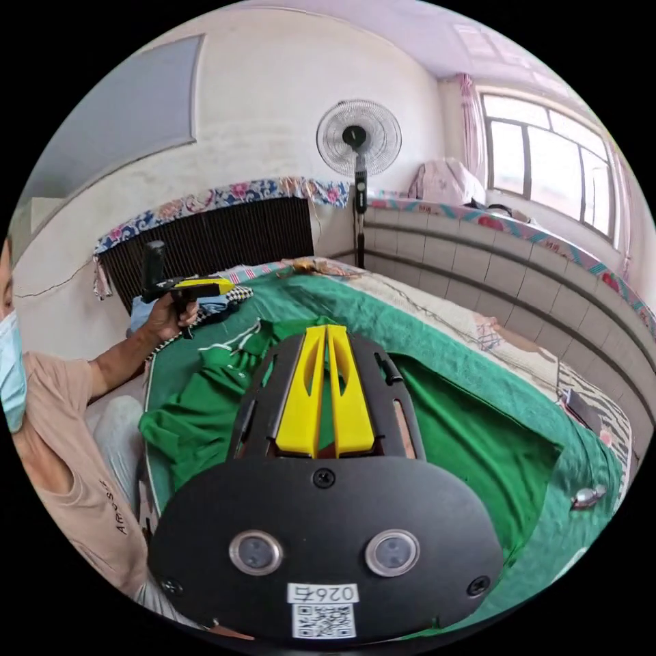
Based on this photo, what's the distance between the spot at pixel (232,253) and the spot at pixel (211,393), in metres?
Straight line: 1.013 metres.
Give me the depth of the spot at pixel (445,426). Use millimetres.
It's roughly 308 millimetres from the lens.
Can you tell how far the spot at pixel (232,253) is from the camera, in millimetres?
About 1093 millimetres.
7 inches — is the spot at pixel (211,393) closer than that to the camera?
no
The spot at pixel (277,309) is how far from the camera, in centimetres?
Depth: 73.9 centimetres.
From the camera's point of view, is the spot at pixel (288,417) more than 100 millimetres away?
no
